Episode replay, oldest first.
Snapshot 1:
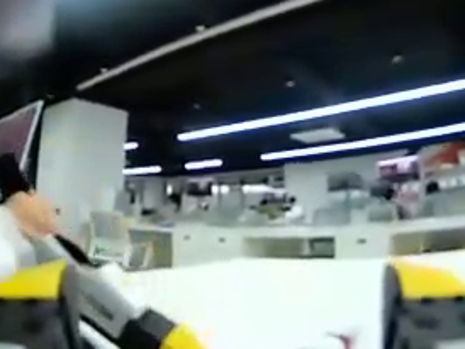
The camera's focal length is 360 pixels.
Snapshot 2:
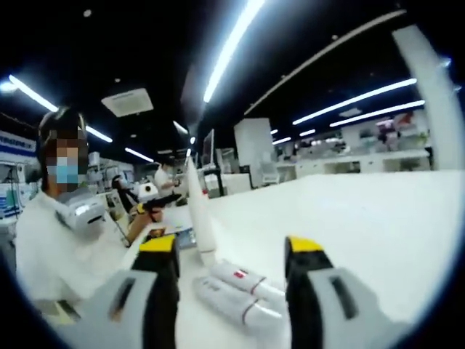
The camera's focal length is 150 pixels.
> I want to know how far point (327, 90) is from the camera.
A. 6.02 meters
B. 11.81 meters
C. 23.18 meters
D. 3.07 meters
D
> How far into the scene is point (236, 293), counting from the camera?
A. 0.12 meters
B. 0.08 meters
A
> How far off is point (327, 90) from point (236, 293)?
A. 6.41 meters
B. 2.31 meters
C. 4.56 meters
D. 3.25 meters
C
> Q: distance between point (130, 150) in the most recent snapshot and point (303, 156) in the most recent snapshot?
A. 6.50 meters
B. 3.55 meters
A
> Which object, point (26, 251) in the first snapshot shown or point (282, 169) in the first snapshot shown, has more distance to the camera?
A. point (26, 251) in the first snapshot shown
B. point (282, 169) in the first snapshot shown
B
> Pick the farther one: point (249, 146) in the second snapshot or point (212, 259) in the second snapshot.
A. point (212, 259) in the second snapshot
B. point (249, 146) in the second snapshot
B
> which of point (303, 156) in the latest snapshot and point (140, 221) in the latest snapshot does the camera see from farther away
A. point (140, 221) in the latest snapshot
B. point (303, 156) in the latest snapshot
B
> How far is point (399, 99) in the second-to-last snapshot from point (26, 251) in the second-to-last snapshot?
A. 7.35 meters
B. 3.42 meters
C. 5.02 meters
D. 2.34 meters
C
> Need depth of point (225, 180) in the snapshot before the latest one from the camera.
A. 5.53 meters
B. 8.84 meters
A
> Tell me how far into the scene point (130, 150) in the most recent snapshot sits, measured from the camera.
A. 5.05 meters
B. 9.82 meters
A
